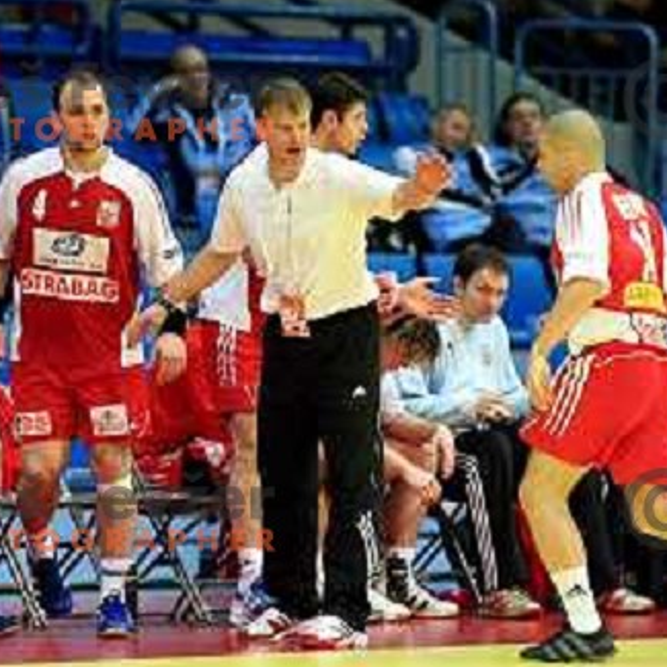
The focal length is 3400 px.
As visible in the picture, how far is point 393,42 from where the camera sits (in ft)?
64.4

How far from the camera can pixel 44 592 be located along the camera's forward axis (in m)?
13.9

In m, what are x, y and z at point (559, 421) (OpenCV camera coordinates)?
(0.78, 0.31, 11.82)

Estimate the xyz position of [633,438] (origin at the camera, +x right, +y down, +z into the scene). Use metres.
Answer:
(1.04, 0.37, 11.89)

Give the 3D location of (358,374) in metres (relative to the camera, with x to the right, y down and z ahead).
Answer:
(0.09, 0.14, 11.77)

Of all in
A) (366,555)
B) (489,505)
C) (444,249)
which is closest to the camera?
(366,555)

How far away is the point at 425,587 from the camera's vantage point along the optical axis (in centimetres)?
1534

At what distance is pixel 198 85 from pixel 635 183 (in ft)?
12.5

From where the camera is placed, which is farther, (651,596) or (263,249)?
(651,596)

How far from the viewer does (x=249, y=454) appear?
43.3ft

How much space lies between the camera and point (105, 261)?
41.6 ft

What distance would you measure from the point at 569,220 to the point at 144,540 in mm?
3820

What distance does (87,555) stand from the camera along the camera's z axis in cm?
1468

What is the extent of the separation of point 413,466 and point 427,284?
7.17ft

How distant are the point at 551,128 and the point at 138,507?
2369 mm

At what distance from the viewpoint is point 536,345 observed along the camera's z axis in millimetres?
11397

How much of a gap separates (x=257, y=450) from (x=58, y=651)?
1.01 meters

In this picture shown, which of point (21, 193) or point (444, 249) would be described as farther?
point (444, 249)

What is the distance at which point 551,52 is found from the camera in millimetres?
21267

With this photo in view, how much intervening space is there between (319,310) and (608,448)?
1.11 m

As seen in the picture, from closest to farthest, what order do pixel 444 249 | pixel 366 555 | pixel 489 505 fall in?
pixel 366 555
pixel 489 505
pixel 444 249

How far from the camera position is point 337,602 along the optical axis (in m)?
11.9
